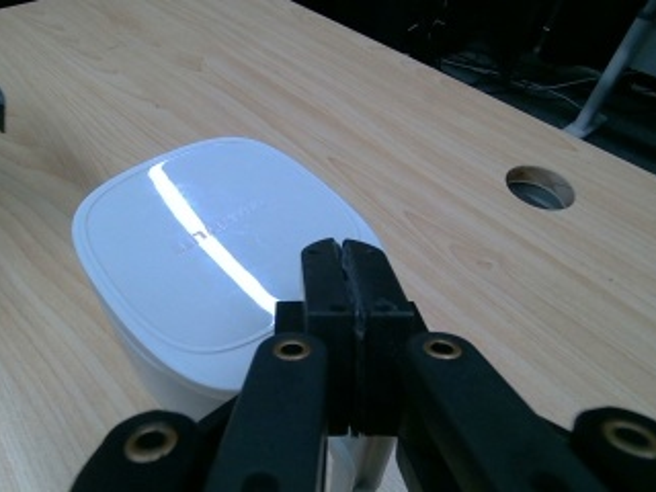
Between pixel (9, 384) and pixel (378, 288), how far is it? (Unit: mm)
~211 mm

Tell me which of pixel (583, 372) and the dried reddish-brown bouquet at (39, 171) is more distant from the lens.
This photo doesn't show any dried reddish-brown bouquet.

